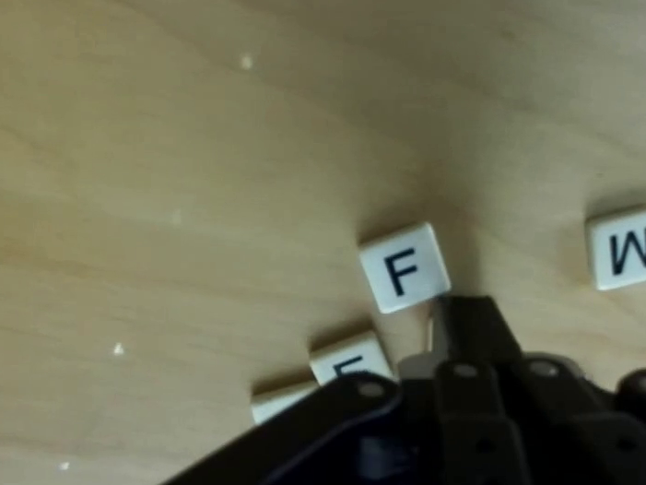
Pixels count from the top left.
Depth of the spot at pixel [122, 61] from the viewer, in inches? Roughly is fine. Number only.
6
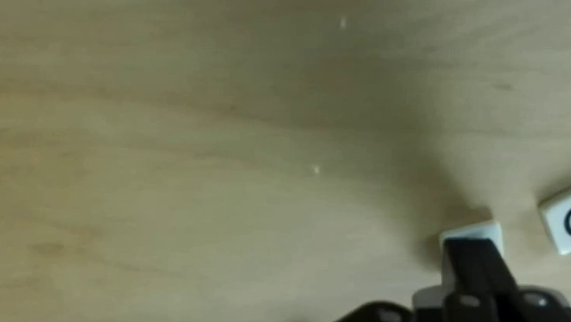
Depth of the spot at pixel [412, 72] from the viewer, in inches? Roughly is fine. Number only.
6
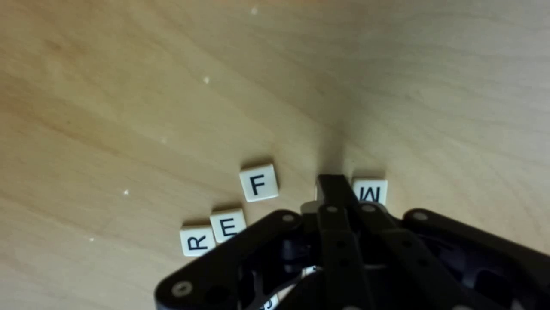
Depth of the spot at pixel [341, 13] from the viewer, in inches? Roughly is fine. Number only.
6
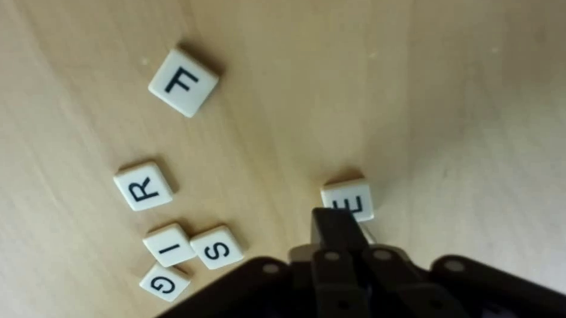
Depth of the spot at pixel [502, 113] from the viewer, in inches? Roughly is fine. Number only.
6
